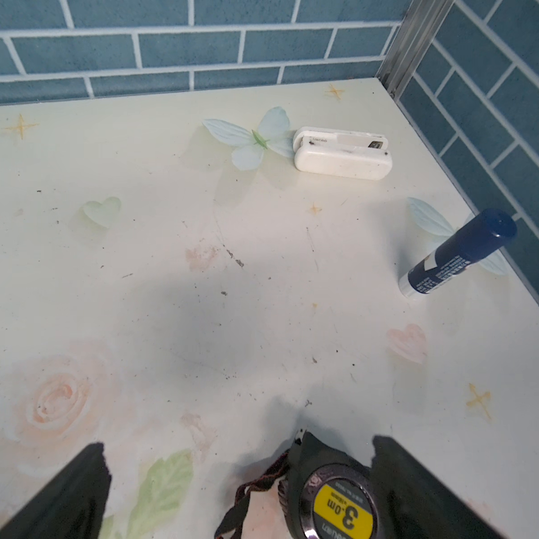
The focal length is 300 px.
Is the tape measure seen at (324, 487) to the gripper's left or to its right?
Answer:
My answer: right.
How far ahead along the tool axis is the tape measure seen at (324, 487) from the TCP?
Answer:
Something like 4.6 centimeters.
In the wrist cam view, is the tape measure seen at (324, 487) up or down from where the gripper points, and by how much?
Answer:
I'd say 9.3 centimeters down.
